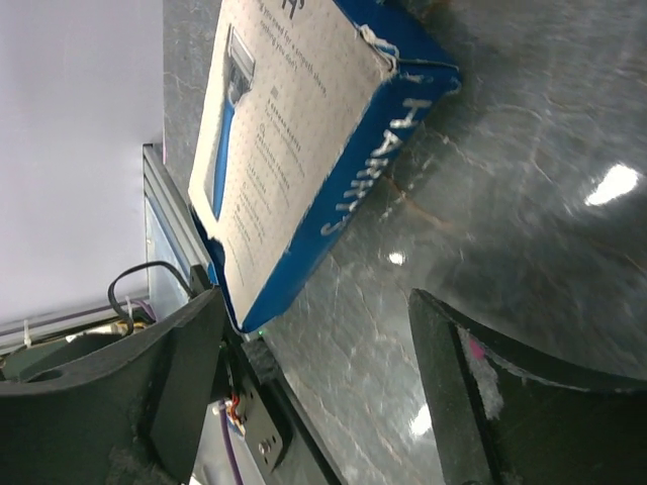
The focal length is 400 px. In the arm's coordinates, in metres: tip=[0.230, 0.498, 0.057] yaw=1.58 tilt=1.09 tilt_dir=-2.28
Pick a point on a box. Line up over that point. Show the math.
Box: at (321, 85)
Spot straight below the gripper: (396, 277)
Offset right in the image ≈ -0.004 m
Offset up in the image ≈ 0.077 m
Image right, in the arm's axes = (cos(yaw), sin(yaw)) = (cos(1.58), sin(1.58)) = (-0.009, 1.000)
Image up, in the arm's axes = (-sin(yaw), cos(yaw)) = (-1.000, -0.009)
Move = offset right × image right + offset up × image up = -0.004 × (-0.009, 1.000) + 0.077 × (-1.000, -0.009) = (-0.077, -0.005) m
Goal = tip + move = (0.230, 0.498) + (-0.077, -0.005) = (0.153, 0.493) m
Length of the move = √((-0.077)² + (-0.005)²) = 0.077 m
Lined up before moving (within 0.02 m)? 0.077 ≥ 0.02, so no
